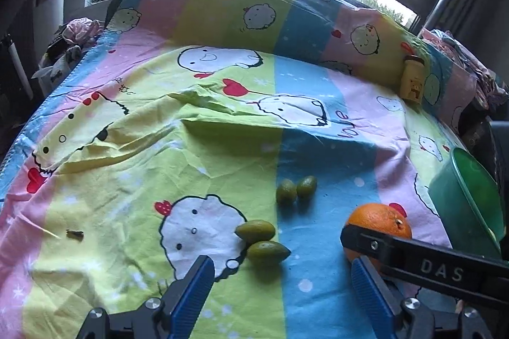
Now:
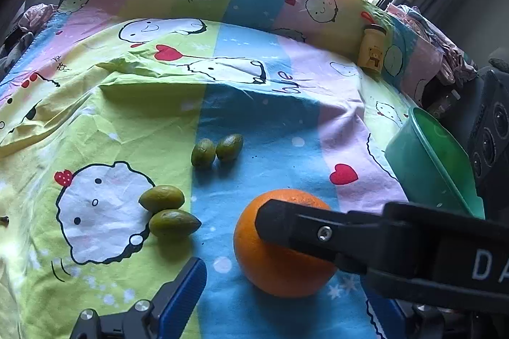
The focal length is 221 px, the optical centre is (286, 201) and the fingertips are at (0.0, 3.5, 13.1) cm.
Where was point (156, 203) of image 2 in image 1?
[253, 235]
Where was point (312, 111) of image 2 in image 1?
[370, 154]
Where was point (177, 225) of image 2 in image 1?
[273, 254]
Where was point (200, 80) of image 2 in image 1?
[276, 123]
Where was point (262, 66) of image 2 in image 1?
[322, 106]
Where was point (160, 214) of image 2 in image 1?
[258, 244]
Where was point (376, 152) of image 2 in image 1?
[422, 191]
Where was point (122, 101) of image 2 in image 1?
[206, 137]
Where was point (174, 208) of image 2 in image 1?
[267, 240]
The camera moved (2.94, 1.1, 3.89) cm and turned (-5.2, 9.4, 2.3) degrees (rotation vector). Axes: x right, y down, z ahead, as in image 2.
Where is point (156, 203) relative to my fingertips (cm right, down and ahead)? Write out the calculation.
In image 1: (253, 235)
Lens distortion: too large to triangulate
Depth ≈ 11.9 cm
Right of the camera ≈ -8.0 cm
Down from the camera ≈ 0.1 cm
From the fingertips = (right, down, depth) - fingertips = (-8.0, 0.1, 11.9) - (0.0, 3.5, 13.1) = (-8.0, -3.4, -1.2) cm
Would closing now pinch that exact spot? no
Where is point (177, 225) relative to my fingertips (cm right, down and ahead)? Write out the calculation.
In image 1: (273, 254)
Lens distortion: too large to triangulate
Depth ≈ 11.7 cm
Right of the camera ≈ -6.3 cm
Down from the camera ≈ 1.4 cm
From the fingertips = (right, down, depth) - fingertips = (-6.3, 1.4, 11.7) - (0.0, 3.5, 13.1) = (-6.3, -2.1, -1.4) cm
Would closing now pinch that exact spot? no
